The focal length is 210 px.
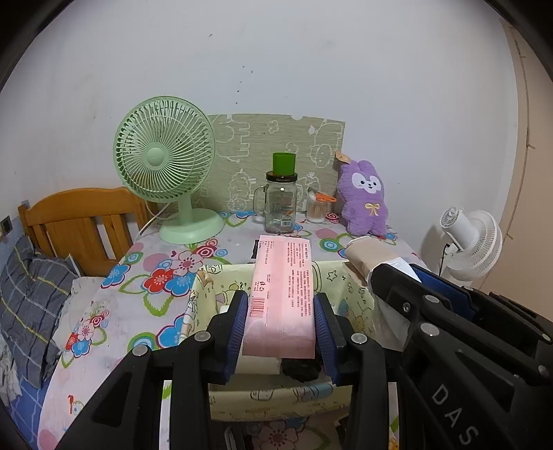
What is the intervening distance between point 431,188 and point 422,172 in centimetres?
8.9

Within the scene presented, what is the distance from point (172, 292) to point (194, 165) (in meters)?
0.231

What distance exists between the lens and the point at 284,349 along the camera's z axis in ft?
0.335

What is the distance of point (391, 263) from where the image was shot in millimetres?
119

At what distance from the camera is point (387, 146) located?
0.556 metres

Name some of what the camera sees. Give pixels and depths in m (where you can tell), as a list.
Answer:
- jar [280,204]: 0.479 m
- headboard [80,221]
- pink pack [282,294]: 0.123 m
- basket [356,294]: 0.241 m
- green fan [165,166]: 0.328 m

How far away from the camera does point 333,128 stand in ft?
1.729

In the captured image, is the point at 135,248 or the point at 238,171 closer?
the point at 135,248

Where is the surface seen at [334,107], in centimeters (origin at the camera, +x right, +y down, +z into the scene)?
(15.4, -37.5, 49.4)

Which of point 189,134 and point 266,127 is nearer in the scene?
point 189,134

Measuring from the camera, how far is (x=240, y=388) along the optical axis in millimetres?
195

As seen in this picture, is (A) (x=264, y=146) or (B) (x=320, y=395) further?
(A) (x=264, y=146)

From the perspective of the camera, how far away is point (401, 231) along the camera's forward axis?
72.0 cm

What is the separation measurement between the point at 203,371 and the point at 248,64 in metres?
0.625

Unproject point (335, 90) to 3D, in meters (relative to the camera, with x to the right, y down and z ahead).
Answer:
(0.157, -0.420, 0.466)

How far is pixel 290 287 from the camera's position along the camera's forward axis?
0.127m

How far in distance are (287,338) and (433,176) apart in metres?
0.819

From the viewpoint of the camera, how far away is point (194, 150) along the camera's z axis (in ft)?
1.099
